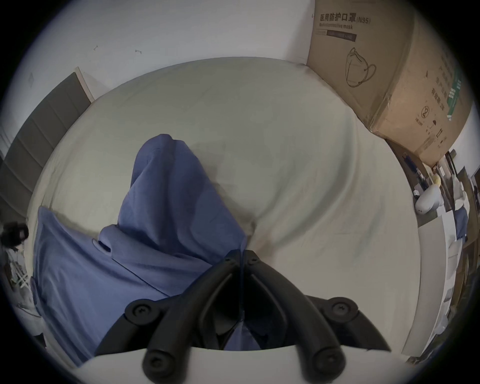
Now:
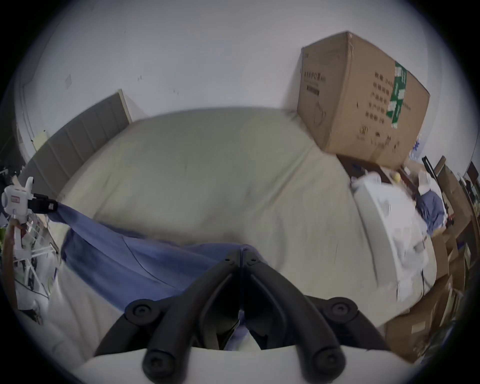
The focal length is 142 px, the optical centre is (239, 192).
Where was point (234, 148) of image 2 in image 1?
[207, 115]
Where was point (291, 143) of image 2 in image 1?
[321, 106]
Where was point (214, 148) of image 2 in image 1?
[164, 120]
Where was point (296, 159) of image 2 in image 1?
[344, 143]
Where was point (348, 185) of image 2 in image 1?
[415, 206]
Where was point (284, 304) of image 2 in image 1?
on the gripper
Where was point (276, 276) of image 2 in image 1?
on the gripper
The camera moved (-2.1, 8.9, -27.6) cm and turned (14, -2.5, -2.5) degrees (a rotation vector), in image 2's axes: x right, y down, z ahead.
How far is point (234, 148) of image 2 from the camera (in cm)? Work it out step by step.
Same point in image 1: (207, 115)
Lens distortion: too large to triangulate
Depth by eye ≈ 50.5 cm
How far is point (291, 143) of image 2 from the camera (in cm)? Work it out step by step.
Same point in image 1: (321, 106)
Lens distortion: too large to triangulate
Depth by eye ≈ 53.3 cm
